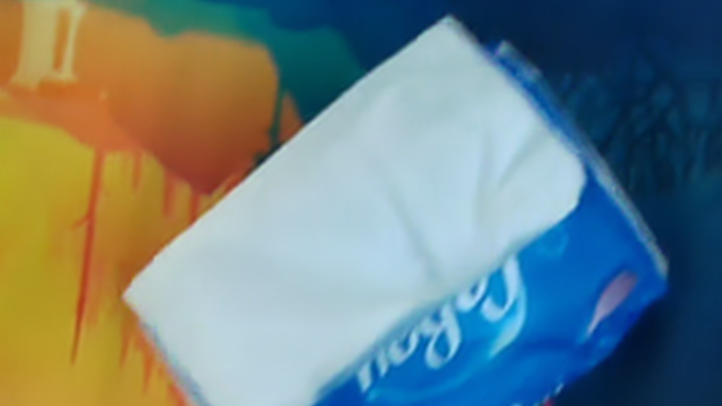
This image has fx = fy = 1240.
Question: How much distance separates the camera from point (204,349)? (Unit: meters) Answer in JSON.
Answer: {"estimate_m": 0.359}

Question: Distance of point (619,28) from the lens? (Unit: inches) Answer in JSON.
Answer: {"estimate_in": 17.2}

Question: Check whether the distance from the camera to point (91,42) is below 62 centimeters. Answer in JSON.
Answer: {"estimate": true}

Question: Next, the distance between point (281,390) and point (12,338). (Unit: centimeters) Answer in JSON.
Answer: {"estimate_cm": 10.0}

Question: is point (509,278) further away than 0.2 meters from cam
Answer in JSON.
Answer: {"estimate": true}

